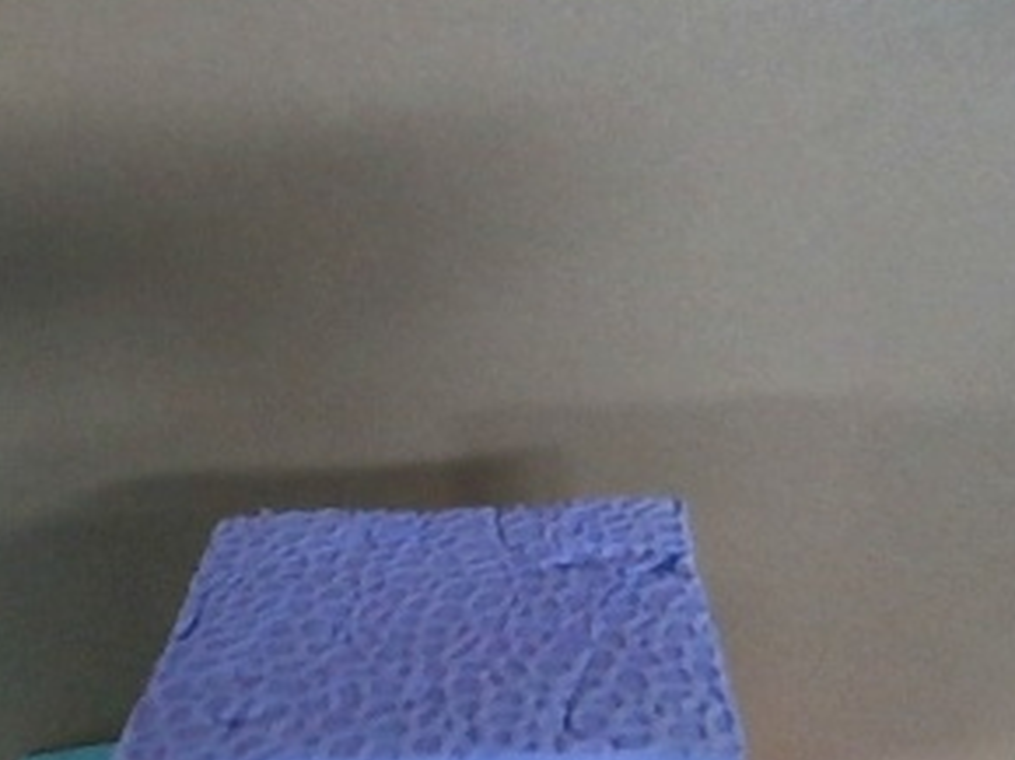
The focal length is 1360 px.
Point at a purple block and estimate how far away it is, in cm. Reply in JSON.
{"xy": [407, 723], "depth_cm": 12.5}
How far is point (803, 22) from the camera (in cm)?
20.8
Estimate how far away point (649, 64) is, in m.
0.21
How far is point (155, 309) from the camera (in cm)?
22.5
